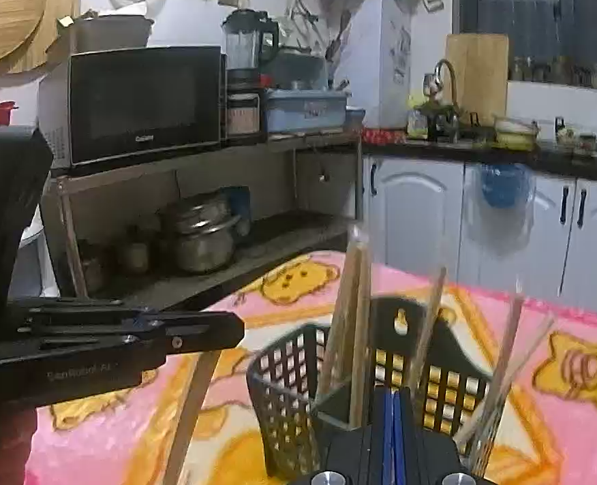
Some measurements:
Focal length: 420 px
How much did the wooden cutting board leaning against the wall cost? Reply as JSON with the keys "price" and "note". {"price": null, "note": "The price can't be told from the photo."}
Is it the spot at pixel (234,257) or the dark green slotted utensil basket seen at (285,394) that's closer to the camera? The dark green slotted utensil basket seen at (285,394).
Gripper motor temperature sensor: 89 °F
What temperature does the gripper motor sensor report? 89 °F
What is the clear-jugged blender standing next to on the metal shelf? The blender is standing next to the microwave.
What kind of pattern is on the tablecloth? The tablecloth has a pattern of yellow cartoon animals on a pink background.
